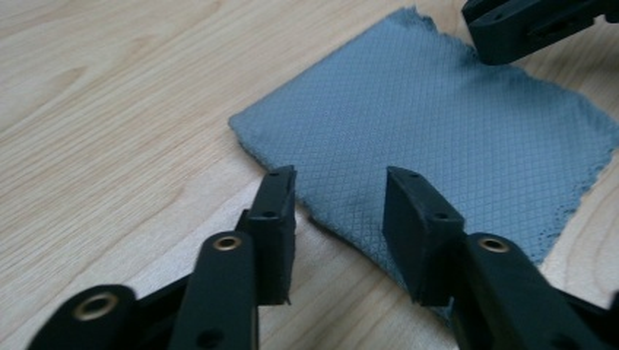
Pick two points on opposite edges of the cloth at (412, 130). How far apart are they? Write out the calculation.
True size: about 12.0 cm
Endpoints: (320, 62), (556, 237)
Size in the image = sqrt((556 - 320)^2 + (237 - 62)^2) = 294 px
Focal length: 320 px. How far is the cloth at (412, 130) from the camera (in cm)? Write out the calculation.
Distance = focal length * true size / size in the image = 320 * 12.0 / 294 = 13.1 cm
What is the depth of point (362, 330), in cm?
9.8
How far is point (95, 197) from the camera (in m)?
0.12
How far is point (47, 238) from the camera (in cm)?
11.3
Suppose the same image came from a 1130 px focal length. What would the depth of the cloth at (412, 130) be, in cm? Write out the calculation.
Distance = focal length * true size / size in the image = 1130 * 12.0 / 294 = 46.1 cm
